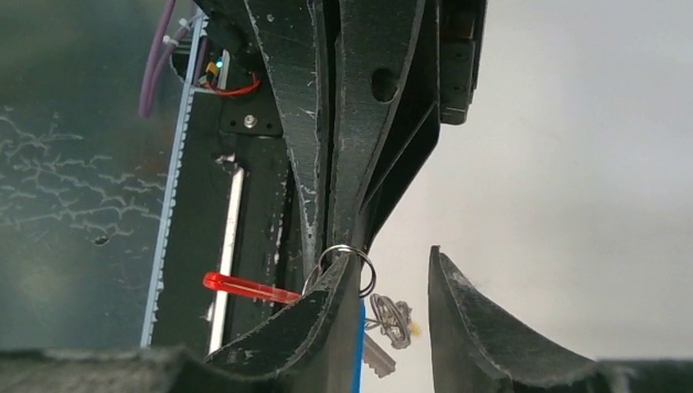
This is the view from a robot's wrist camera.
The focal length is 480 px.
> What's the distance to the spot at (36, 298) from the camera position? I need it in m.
approximately 0.516 metres
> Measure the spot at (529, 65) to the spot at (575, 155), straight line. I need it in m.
approximately 0.123 metres
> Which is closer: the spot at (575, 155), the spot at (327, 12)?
the spot at (327, 12)
